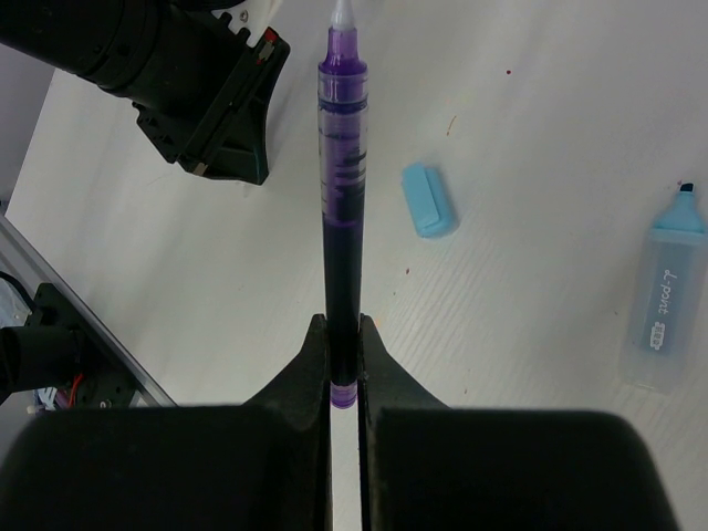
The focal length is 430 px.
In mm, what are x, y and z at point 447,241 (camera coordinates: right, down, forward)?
(60, -16, 272)

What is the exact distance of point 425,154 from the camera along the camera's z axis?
28.4 cm

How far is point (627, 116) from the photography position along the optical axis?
229 mm

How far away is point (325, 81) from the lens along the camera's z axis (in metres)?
0.077

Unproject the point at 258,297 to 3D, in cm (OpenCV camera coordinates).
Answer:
(-7.4, 2.4, 34.4)

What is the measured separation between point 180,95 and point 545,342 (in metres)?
0.246

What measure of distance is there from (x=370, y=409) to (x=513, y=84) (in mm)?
249

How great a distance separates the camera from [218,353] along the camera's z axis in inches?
14.19

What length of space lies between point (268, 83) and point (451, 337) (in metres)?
0.195

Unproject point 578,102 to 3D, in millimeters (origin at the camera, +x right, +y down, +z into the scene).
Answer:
(128, -93, 242)

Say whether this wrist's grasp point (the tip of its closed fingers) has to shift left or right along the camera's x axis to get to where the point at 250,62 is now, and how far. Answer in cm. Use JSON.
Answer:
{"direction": "left", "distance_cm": 5.5}

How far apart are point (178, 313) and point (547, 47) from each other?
0.348 metres

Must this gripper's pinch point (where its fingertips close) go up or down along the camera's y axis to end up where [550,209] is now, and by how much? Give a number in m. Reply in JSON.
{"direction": "up", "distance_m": 0.053}

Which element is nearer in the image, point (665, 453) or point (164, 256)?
point (665, 453)

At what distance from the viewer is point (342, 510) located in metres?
0.292

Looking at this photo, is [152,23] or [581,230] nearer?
[152,23]

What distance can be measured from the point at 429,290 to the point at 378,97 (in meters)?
0.141

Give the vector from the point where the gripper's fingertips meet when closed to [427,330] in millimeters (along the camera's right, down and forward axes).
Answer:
(50, 20, 125)

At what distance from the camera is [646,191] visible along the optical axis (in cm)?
22.2

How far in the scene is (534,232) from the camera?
24.7cm

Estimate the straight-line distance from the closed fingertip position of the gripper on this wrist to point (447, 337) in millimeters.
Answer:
135

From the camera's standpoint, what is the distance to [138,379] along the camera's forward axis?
1.334ft

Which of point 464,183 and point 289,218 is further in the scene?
point 289,218

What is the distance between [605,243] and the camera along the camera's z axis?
23.0cm

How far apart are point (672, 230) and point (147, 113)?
302mm

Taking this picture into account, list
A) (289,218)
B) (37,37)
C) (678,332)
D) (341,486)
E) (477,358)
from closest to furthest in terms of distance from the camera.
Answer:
(37,37) → (678,332) → (477,358) → (341,486) → (289,218)

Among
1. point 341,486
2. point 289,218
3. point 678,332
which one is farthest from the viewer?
point 289,218
